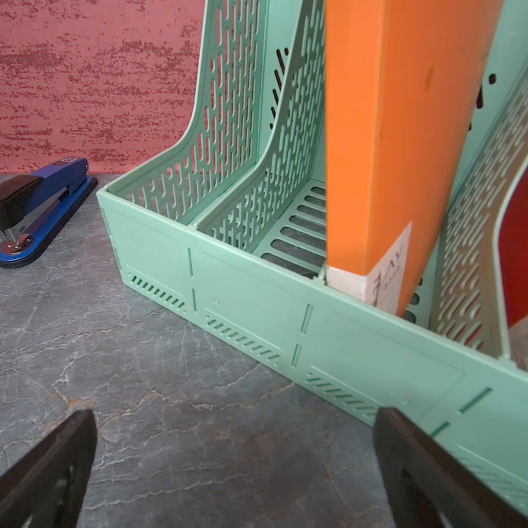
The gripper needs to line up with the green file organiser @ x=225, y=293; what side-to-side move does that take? Looks like 0.5 centimeters left.
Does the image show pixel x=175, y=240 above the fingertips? Yes.
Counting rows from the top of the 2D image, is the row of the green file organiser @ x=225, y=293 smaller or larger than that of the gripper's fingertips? The row number is smaller for the green file organiser @ x=225, y=293.
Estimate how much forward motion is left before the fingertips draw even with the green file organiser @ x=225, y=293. Looks like 10.1 centimeters.
